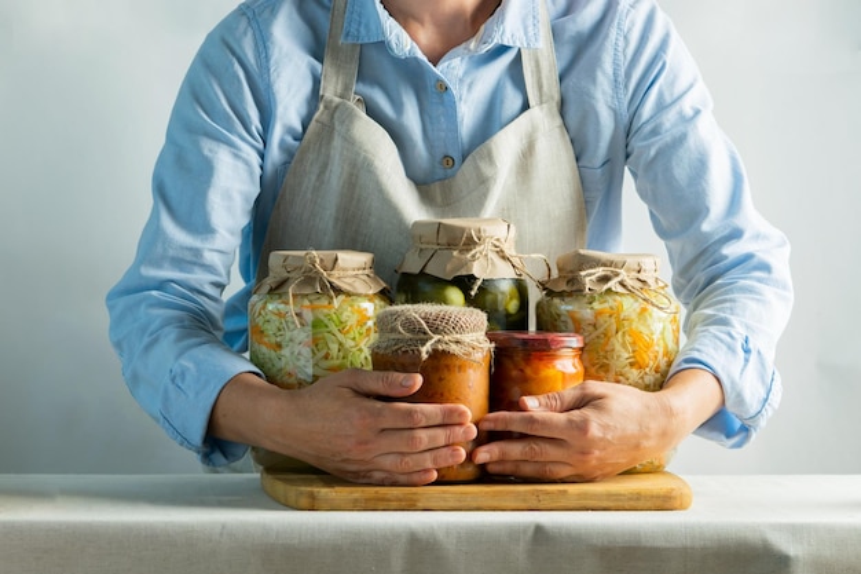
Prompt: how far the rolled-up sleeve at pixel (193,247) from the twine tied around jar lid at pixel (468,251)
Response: 1.0ft

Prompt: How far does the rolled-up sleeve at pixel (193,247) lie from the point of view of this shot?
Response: 5.9ft

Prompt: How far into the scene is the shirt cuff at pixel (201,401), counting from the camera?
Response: 5.5ft

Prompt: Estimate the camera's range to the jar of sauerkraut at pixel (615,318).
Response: 5.4ft

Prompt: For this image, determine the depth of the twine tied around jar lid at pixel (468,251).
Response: 5.4ft

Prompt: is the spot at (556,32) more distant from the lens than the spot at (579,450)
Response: yes

